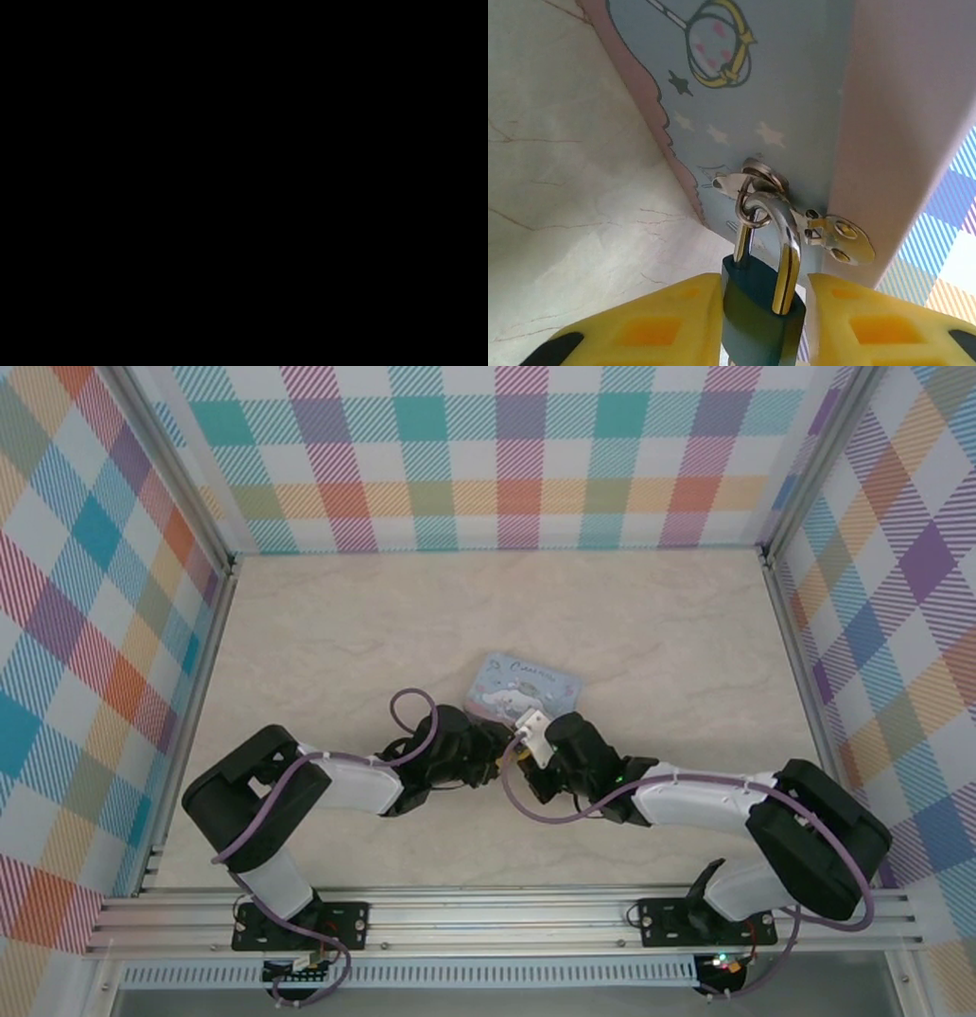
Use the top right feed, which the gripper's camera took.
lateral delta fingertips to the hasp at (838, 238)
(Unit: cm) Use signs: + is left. -1.9
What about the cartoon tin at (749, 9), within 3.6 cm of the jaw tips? no
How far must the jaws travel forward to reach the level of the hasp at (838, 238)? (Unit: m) 0.009
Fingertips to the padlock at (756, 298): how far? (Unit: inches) 0.1
